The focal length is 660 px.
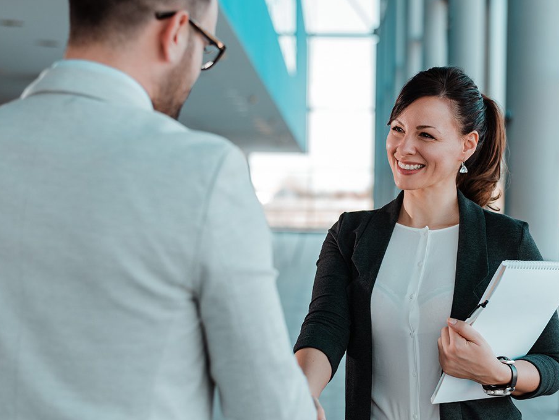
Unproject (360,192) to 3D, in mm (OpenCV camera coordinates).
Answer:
(3027, -669, 24426)

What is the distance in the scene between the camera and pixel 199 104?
465 inches

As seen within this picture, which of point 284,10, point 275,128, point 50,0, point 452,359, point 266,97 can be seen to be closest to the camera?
point 452,359

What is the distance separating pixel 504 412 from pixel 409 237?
19.5 inches

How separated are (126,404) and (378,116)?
1837cm

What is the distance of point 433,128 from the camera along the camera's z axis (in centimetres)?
173

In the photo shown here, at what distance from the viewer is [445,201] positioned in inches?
70.5

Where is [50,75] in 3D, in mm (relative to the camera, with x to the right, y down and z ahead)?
(-341, -201, 991)

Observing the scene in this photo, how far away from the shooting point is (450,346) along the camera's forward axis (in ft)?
4.79

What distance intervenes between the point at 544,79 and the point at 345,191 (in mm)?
20387

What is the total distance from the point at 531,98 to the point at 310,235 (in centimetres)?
2126

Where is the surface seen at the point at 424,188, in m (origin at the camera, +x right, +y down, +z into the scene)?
(0.40, -0.06, 1.79)

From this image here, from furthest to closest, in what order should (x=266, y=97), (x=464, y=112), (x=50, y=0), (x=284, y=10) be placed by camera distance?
(x=284, y=10) → (x=266, y=97) → (x=50, y=0) → (x=464, y=112)

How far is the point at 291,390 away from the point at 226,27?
4.98 m

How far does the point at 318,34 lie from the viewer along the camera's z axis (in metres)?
22.8

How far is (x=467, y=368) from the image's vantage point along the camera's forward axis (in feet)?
4.78

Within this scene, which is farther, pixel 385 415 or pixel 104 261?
pixel 385 415

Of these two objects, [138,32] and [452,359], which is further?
[452,359]

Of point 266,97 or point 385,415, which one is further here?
point 266,97

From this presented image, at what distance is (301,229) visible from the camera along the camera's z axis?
26.2m

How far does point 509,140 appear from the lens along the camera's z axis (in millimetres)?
4704

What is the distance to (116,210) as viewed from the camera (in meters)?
0.86

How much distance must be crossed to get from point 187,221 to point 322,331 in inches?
31.9
